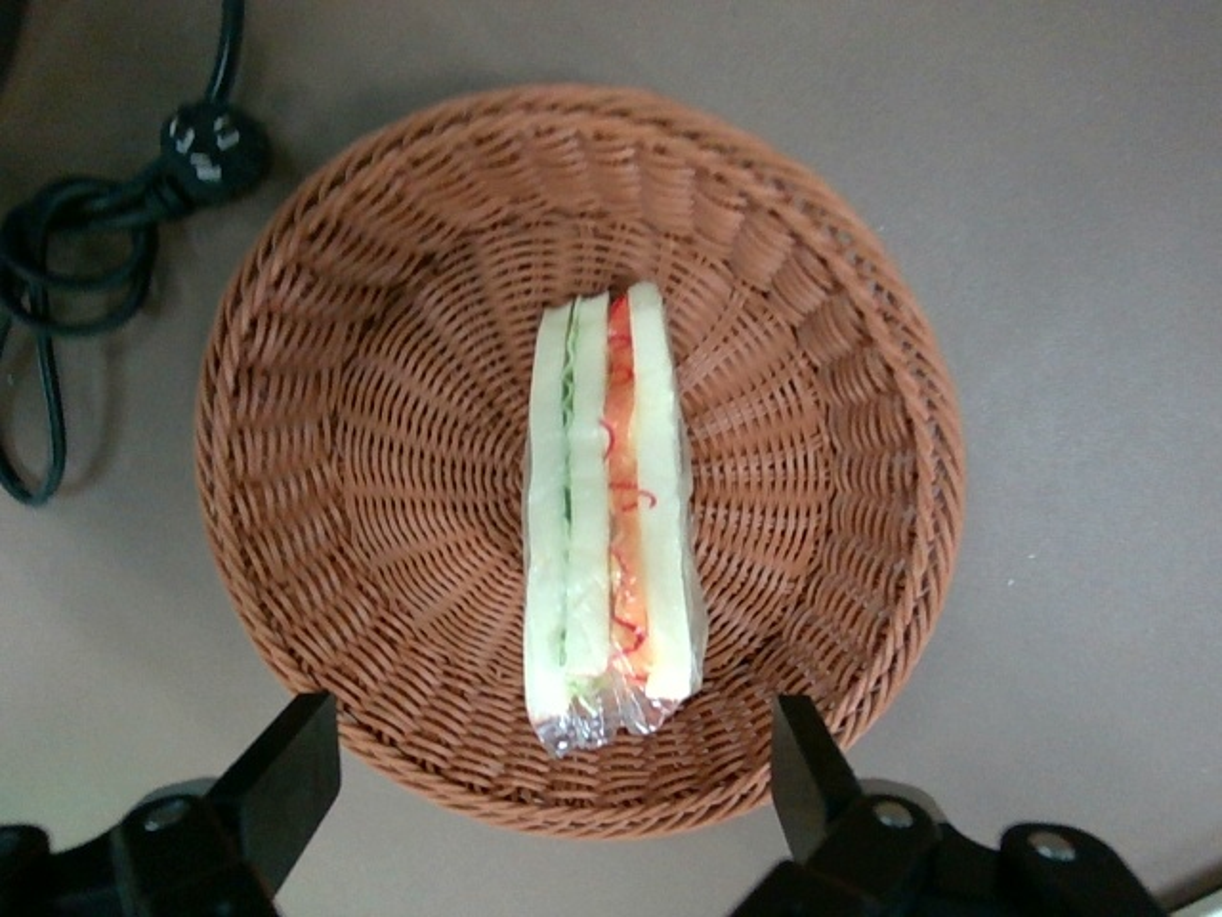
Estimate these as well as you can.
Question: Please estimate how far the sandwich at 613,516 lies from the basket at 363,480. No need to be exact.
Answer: 6 inches

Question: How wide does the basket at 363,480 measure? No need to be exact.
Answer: 11 inches

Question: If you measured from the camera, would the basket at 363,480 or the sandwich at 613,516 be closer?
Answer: the sandwich

